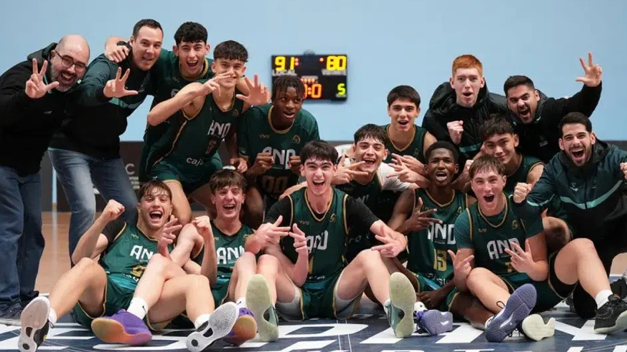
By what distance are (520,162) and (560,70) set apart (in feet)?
25.5

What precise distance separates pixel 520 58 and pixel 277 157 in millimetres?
8001

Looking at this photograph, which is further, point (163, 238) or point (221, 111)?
point (221, 111)

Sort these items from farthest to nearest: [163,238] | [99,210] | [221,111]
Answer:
[99,210] > [221,111] > [163,238]

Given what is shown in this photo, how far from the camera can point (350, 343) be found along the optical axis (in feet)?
15.7

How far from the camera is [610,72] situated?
13.2 metres

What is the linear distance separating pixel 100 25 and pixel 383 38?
4440 mm

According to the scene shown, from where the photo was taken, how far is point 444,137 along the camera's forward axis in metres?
6.37

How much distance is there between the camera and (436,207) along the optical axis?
5818mm

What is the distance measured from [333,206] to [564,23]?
894 cm

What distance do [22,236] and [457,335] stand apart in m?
2.94

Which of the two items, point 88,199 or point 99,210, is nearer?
point 88,199

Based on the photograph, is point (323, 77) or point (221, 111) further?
point (323, 77)

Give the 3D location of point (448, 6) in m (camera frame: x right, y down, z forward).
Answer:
(2.09, -2.61, 13.24)

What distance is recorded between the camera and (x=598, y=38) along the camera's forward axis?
520 inches

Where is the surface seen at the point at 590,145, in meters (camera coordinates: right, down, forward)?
(1.73, -0.19, 5.36)

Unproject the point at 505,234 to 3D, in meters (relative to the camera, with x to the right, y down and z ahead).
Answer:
(1.19, 0.36, 5.32)

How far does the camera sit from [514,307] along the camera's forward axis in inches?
184

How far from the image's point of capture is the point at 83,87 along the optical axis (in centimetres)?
548

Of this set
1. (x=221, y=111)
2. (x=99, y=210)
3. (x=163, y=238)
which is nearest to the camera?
(x=163, y=238)

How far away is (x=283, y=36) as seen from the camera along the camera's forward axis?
13.3 meters

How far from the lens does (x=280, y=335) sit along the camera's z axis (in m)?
4.99

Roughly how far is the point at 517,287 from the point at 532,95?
59.5 inches
